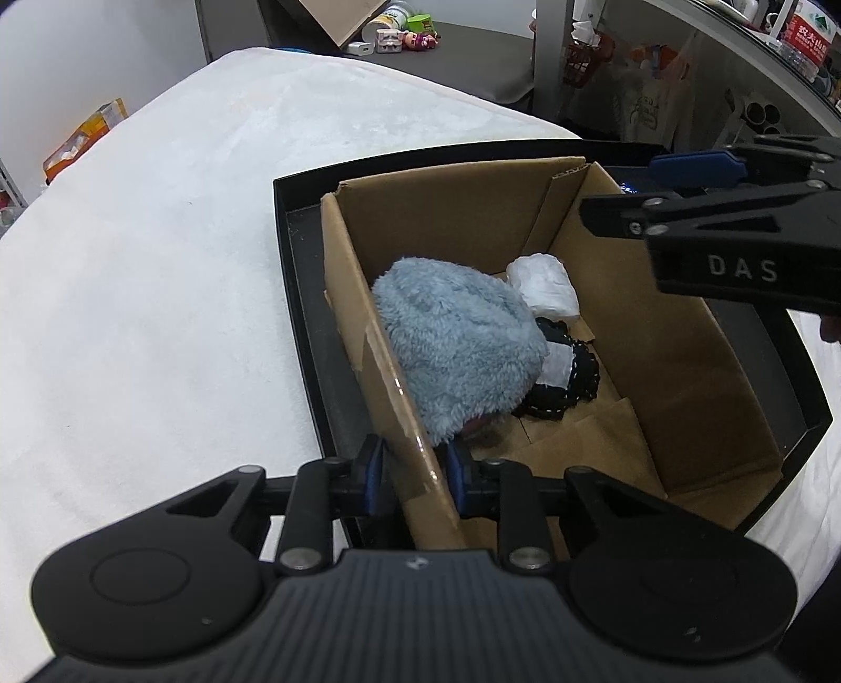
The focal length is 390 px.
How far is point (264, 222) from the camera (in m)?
0.286
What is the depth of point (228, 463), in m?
0.198
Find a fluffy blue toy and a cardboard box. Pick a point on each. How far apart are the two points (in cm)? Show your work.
Fluffy blue toy: pixel (468, 342), depth ≈ 15.3 cm
Cardboard box: pixel (673, 423), depth ≈ 18.0 cm
Gap across the image ≈ 13.0 cm
Depth gap = 18.0 - 15.3 = 2.7 cm
Straight-line distance = √(gap across the image² + depth gap²) = √(13.0² + 2.7²) = 13.3 cm
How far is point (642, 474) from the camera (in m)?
0.202
